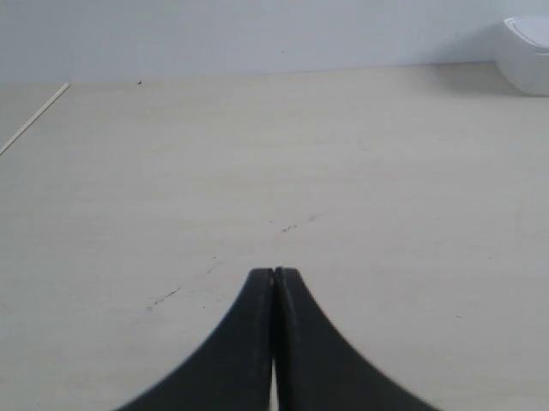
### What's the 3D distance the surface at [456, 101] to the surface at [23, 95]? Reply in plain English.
approx 640 mm

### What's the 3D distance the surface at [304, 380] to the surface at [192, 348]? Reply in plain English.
approx 247 mm

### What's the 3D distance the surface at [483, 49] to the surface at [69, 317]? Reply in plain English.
approx 631 mm

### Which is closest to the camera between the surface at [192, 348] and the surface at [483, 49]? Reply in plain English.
That's the surface at [192, 348].

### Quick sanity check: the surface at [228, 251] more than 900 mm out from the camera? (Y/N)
N

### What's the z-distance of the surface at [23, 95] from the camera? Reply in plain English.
I'd estimate 669 mm.

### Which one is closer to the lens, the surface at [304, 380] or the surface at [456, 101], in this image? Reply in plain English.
the surface at [304, 380]

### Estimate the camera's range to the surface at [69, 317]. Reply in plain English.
322 mm or so.

